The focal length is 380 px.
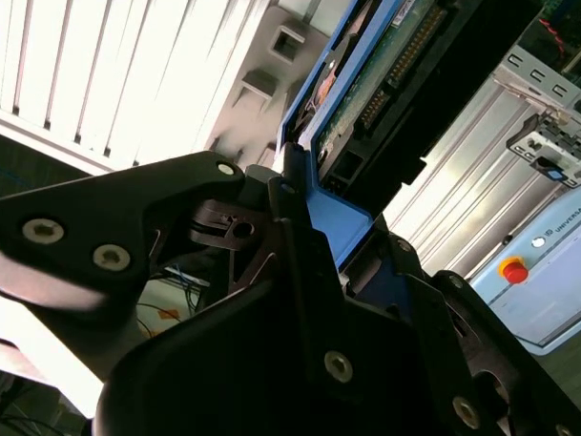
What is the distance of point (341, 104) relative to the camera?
0.153 metres

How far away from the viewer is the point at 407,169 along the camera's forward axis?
0.128m

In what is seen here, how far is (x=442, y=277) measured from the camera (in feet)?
0.412

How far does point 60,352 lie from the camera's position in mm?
65

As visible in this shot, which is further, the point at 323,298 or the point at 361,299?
the point at 361,299

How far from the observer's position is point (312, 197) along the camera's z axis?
0.427 feet

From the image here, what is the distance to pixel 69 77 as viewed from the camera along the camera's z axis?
456mm

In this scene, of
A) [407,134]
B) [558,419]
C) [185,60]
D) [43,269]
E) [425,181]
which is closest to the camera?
[43,269]

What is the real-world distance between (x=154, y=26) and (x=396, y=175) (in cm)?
40.4

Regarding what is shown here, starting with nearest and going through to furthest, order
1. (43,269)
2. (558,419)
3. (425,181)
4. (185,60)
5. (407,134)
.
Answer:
(43,269) → (558,419) → (407,134) → (185,60) → (425,181)

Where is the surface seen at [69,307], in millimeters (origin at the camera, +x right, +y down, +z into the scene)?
(-39, 16, 67)

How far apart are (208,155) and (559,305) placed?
65.4 centimetres

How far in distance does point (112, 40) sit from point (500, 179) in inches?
20.31

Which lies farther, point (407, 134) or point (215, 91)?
point (215, 91)

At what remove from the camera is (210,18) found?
0.415 meters

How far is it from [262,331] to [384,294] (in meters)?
0.050

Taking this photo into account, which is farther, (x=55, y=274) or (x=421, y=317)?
(x=421, y=317)

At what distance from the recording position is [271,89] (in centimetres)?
42.7

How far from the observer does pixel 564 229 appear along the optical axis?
48.6 cm

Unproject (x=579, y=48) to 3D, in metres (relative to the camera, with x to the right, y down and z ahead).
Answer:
(0.264, -0.155, 0.337)

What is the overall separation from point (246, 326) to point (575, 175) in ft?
1.304

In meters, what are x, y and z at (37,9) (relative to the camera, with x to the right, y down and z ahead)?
(-0.284, -0.235, 0.419)

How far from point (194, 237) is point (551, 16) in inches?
17.89
